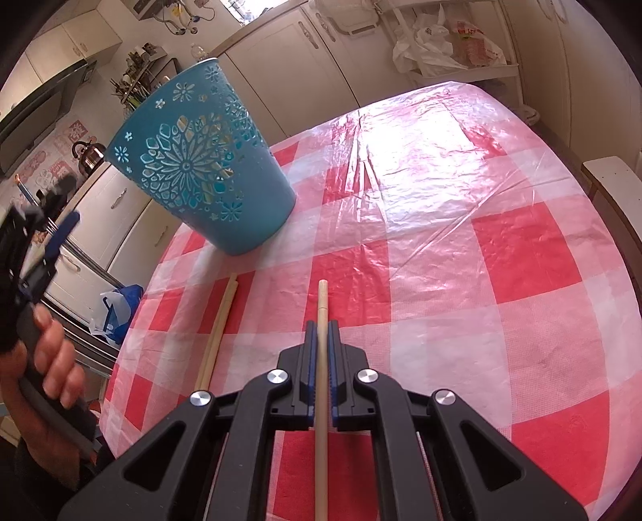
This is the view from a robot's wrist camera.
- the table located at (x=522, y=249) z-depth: 10.0 centimetres
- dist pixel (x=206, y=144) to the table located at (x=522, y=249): 20.9 centimetres
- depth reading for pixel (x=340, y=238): 17.4 centimetres
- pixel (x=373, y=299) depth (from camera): 13.4 centimetres
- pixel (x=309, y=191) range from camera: 23.2 centimetres
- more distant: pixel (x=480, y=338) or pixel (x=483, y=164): pixel (x=483, y=164)
